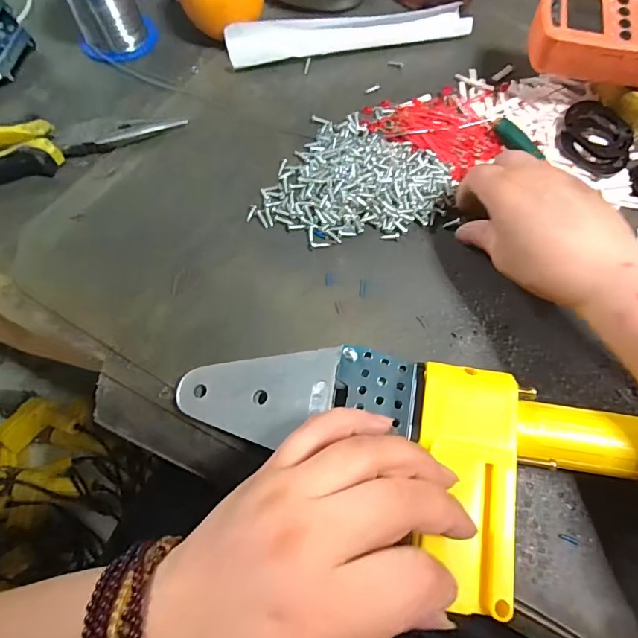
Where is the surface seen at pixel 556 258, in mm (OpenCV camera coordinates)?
(127, -32, 218)

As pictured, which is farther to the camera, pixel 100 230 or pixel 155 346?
pixel 100 230

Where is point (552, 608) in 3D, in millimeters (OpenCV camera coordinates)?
(126, 155, 227)

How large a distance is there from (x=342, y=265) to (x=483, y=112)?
0.19m

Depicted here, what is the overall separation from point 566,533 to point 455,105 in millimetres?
333

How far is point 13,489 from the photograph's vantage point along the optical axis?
0.91 metres

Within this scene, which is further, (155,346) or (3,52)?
(3,52)

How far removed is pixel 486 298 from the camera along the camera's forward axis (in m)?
0.30

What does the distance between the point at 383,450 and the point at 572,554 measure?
0.489 feet

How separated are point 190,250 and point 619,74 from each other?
1.131 feet

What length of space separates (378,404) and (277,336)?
0.08 metres

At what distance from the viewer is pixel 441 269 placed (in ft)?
1.01

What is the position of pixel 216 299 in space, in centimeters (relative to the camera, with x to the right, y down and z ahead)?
(-6.6, -1.4, 29.8)

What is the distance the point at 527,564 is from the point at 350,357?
5.98 inches

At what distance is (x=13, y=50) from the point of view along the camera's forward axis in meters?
0.39

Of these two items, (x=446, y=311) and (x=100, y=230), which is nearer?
(x=446, y=311)

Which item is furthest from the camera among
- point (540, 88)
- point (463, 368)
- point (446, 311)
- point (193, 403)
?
point (540, 88)

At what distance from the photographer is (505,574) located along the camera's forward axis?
0.621 feet

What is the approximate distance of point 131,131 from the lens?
358 millimetres

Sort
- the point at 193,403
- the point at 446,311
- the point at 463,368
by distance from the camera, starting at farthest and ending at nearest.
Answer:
the point at 446,311 → the point at 193,403 → the point at 463,368

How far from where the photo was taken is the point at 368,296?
30.2 cm

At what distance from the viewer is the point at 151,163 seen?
0.35 metres

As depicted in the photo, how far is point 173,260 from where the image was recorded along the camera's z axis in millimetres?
314
